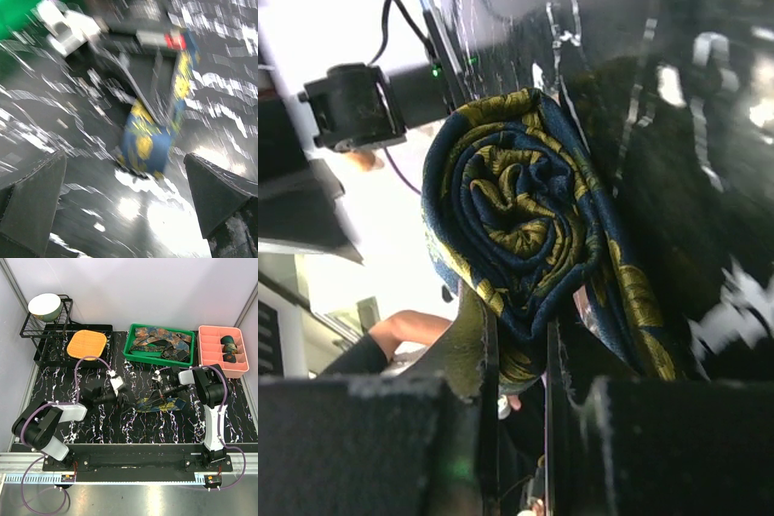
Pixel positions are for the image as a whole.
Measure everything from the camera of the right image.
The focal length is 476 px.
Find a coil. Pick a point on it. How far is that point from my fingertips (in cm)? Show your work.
Where the fingertips would meet: at (525, 292), depth ~ 14.9 cm
Coil: at (515, 220), depth ~ 13.1 cm
Forward = object depth - fingertip depth = 13.1 - 14.9 = -1.8 cm
Right of the fingertips ~ -0.3 cm
Down from the fingertips ~ -2.2 cm
Total distance = sqrt(forward**2 + right**2 + down**2) = sqrt((-1.8)**2 + (-0.3)**2 + (-2.2)**2) = 2.9 cm
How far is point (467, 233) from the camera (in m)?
0.126
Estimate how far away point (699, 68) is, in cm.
6.6
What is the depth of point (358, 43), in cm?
75.8
